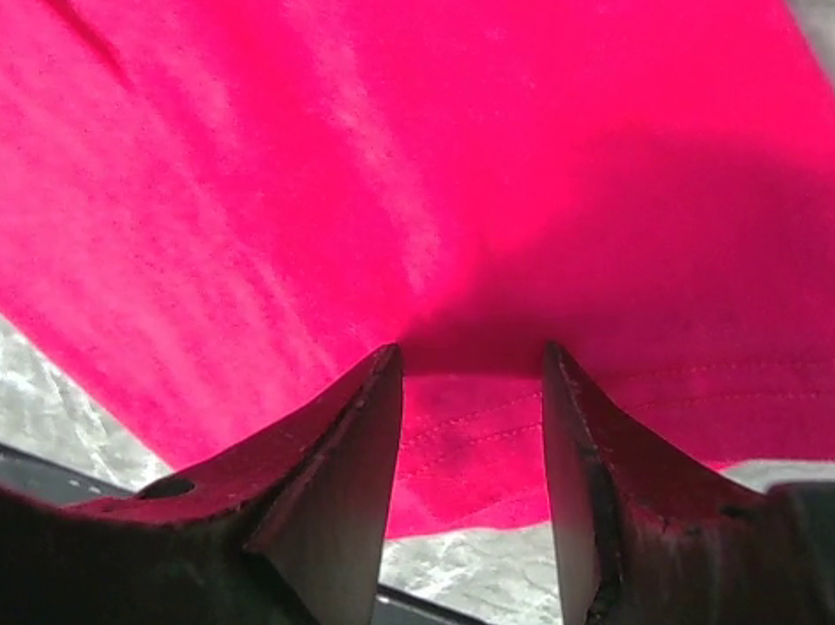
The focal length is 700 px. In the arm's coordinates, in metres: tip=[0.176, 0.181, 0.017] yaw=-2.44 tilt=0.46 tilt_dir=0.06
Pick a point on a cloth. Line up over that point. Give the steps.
Cloth: at (357, 87)
Going straight down, the gripper lands at: (475, 355)
Offset right in the picture ~ -0.023 m
Offset up in the picture ~ 0.057 m
Picture right, in the arm's axes = (cos(yaw), sin(yaw)) = (cos(-2.44), sin(-2.44)) = (-0.764, -0.645)
Picture up, in the arm's axes = (-sin(yaw), cos(yaw)) = (0.645, -0.764)
Move = offset right * picture right + offset up * picture up = -0.023 * (-0.764, -0.645) + 0.057 * (0.645, -0.764) = (0.054, -0.029) m
New position = tip + move = (0.176, 0.181) + (0.054, -0.029) = (0.230, 0.152) m
Distance to move = sqrt(0.054**2 + (-0.029)**2) = 0.061 m
Lined up to begin with (within 0.02 m)? 0.061 >= 0.02, so no
